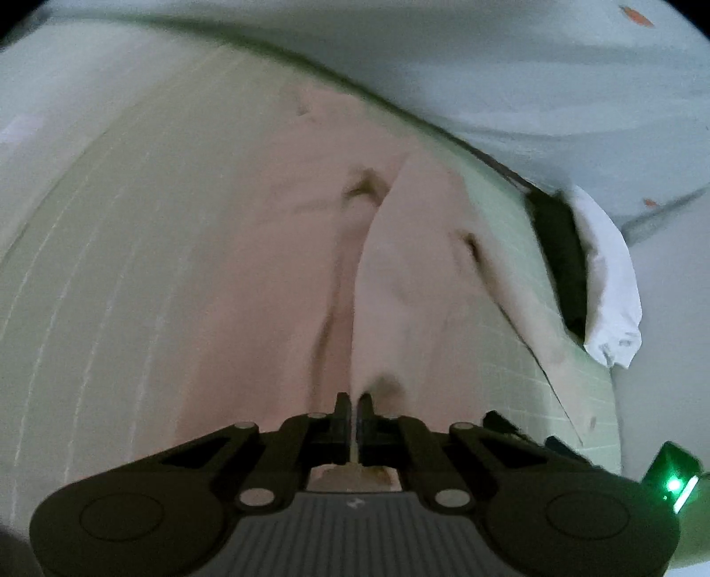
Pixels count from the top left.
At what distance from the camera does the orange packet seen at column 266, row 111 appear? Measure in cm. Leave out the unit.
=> Not found
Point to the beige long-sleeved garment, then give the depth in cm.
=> column 284, row 249, 25.9 cm
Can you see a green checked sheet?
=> Yep
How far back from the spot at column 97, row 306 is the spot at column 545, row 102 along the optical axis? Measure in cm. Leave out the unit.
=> 21.9
